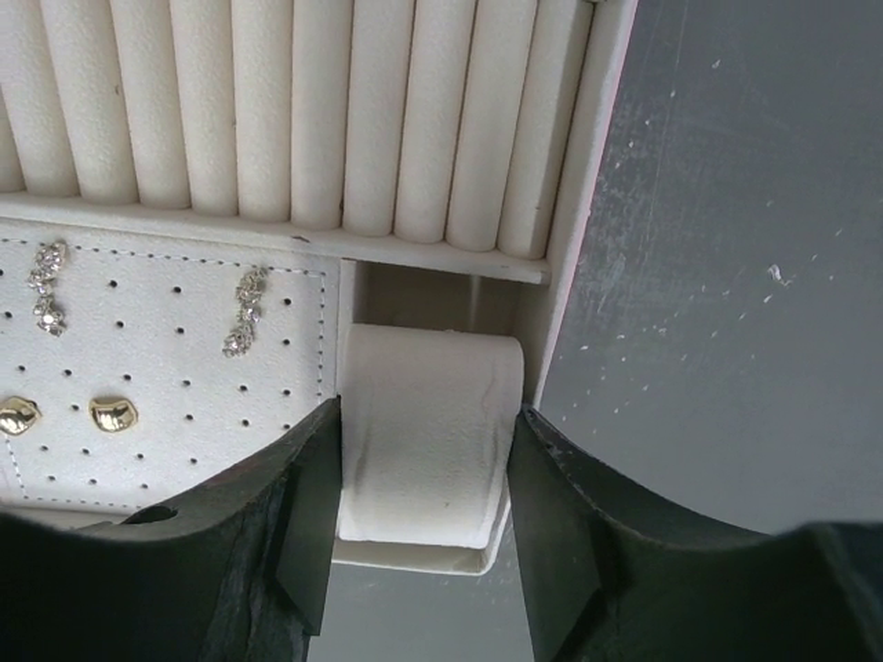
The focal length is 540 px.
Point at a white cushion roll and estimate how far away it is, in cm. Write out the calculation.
Pixel: (428, 442)
Edges: (421, 544), (437, 331)
Apparent span = sqrt((437 - 421)^2 + (544 - 331)^2) = 214 px
Actual span: about 5.6 cm
Distance from the camera = focal length * actual span / apparent span = 540 * 5.6 / 214 = 14.1 cm
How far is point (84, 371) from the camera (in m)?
0.150
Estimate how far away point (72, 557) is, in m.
0.040
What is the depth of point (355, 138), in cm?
13.0
